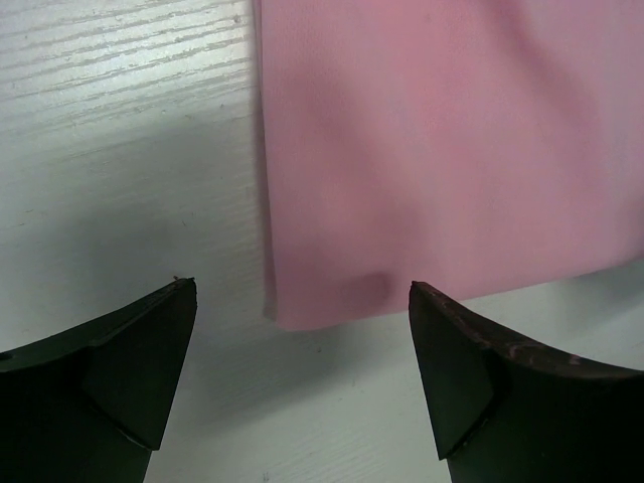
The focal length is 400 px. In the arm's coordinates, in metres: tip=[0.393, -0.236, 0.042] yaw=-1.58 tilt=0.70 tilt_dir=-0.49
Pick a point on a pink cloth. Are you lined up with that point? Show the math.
Pink cloth: pixel (455, 141)
Spot straight below the gripper: (280, 267)
Offset right in the picture ≈ 0.085 m
Offset up in the picture ≈ 0.053 m
Picture right, in the arm's axes = (cos(yaw), sin(yaw)) = (cos(-1.58), sin(-1.58)) = (-0.009, -1.000)
Picture up, in the arm's axes = (-sin(yaw), cos(yaw)) = (1.000, -0.009)
Move = offset right · picture right + offset up · picture up = 0.085 · (-0.009, -1.000) + 0.053 · (1.000, -0.009) = (0.052, -0.085) m
Target = tip + move = (0.393, -0.236) + (0.052, -0.085) = (0.445, -0.321) m
Distance to move = √(0.052² + (-0.085)²) = 0.100 m
Lined up (within 0.02 m)? 0.100 ≥ 0.02, so no
